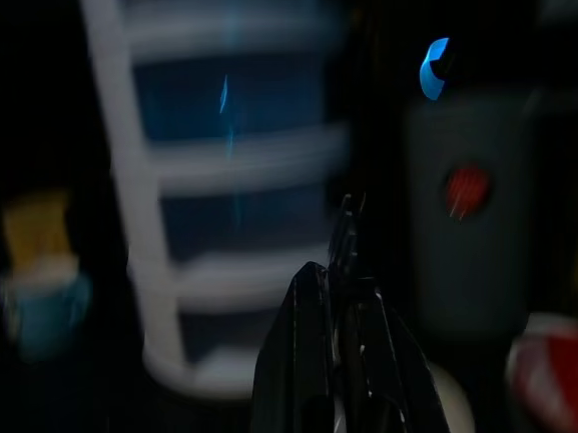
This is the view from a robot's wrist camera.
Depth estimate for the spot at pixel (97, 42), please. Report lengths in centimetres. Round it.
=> 31 centimetres
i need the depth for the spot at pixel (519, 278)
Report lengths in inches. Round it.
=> 16 inches
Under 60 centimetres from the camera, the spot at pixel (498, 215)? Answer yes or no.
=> yes
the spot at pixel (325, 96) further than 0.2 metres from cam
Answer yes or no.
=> yes
